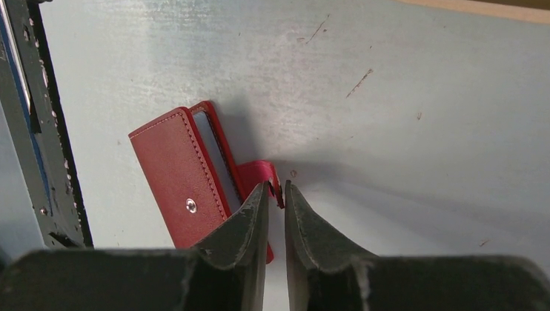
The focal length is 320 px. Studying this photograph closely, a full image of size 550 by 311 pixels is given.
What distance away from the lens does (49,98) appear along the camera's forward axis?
0.976ft

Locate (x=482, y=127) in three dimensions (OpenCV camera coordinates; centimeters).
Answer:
(7.2, -1.0, 11.0)

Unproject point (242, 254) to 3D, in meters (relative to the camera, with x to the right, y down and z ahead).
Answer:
(-0.007, 0.022, 0.071)

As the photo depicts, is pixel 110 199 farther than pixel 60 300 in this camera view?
Yes

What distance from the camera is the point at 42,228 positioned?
0.418 m

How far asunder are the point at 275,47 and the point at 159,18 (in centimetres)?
8.2

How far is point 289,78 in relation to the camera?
5.83 inches

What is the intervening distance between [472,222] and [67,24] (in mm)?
293

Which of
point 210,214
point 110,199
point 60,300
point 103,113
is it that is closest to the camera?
point 60,300

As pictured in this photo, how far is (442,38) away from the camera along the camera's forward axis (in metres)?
0.108

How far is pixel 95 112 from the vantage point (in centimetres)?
26.1

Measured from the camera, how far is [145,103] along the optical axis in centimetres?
21.7

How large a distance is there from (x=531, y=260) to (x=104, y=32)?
26.6cm

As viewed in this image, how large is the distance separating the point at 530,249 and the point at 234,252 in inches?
4.31

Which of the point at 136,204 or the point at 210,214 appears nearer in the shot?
the point at 210,214

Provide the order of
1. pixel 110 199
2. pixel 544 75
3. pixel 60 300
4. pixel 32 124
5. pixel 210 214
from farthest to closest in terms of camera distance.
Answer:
pixel 32 124, pixel 110 199, pixel 210 214, pixel 544 75, pixel 60 300

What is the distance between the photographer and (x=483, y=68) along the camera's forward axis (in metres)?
0.104

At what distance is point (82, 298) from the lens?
30 mm

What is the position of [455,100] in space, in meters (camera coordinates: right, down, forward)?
(0.064, -0.020, 0.112)

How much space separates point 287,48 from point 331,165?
0.057 meters

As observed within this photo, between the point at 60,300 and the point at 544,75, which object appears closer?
the point at 60,300

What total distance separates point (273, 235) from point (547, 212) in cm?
12.7

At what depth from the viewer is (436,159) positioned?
12.2 centimetres
